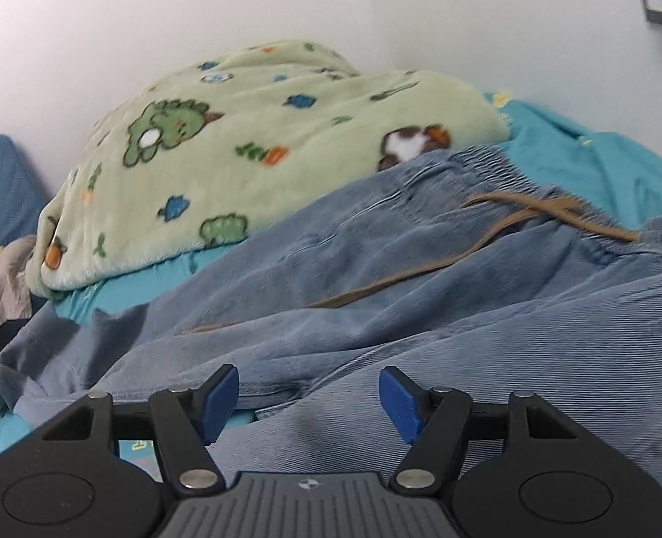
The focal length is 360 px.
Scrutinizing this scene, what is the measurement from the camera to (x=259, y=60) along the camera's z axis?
0.820 meters

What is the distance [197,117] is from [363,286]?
458mm

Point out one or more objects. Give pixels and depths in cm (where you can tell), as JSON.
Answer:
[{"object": "blue trousers", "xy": [408, 286]}, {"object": "brown drawstring", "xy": [482, 242]}, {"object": "pale green fleece blanket", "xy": [259, 157], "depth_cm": 50.5}, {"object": "turquoise bedsheet", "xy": [607, 168], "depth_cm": 26.7}]

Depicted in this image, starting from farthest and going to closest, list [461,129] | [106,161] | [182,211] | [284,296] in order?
[106,161]
[182,211]
[461,129]
[284,296]

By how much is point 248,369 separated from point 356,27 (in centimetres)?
110.6

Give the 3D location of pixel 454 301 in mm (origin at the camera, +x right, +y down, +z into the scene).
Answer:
(79, 21, 227)

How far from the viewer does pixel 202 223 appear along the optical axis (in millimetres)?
473

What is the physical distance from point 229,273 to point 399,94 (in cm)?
35.4

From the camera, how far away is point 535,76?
19.85 inches

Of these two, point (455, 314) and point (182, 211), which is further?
point (182, 211)

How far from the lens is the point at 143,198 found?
0.519m

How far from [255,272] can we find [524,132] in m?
0.368

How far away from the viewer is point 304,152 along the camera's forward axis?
1.561 feet

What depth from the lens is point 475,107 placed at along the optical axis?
421 millimetres

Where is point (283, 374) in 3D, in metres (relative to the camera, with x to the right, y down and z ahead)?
(-0.030, 0.066, 0.224)

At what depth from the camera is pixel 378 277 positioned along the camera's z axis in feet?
0.993

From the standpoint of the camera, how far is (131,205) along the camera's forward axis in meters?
0.521

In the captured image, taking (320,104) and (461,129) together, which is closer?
(461,129)
